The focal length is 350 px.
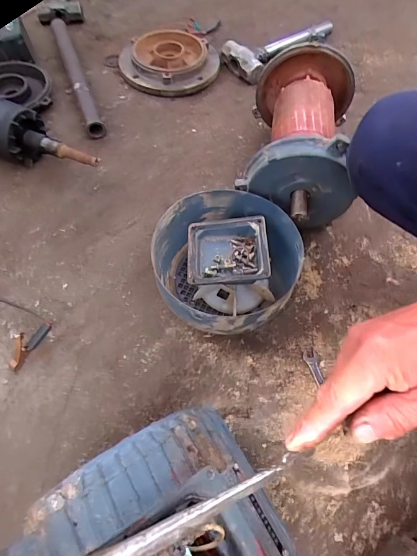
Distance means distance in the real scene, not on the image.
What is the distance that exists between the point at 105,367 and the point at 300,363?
0.939 feet

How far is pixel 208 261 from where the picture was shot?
56.2 cm

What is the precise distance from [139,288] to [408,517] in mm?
480

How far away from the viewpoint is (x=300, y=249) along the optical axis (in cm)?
51.5

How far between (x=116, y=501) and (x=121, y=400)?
0.237 meters

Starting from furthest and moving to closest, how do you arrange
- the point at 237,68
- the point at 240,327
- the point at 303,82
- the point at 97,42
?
the point at 97,42 > the point at 237,68 > the point at 303,82 > the point at 240,327

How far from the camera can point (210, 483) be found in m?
0.254

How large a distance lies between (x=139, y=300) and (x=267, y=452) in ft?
0.959

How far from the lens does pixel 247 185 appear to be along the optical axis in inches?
22.40

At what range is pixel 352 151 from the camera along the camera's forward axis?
0.377 m

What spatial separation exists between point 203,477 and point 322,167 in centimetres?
43.5

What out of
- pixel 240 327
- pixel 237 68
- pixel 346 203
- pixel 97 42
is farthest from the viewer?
pixel 97 42

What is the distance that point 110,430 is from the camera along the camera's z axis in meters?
0.475

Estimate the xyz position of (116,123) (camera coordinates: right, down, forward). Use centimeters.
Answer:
(-20.3, -34.3, 77.7)

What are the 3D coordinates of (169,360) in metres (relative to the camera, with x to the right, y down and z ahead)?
(-0.059, 0.122, 0.522)

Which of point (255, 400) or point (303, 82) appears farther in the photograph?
point (303, 82)

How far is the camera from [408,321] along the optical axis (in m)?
0.220

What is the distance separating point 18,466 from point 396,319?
48.1 cm

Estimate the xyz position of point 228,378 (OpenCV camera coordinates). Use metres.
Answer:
(0.029, 0.148, 0.514)

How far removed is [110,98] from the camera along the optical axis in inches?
32.42

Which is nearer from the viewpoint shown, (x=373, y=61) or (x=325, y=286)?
(x=325, y=286)

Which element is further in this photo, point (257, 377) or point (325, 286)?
point (325, 286)

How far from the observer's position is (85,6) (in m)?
1.025
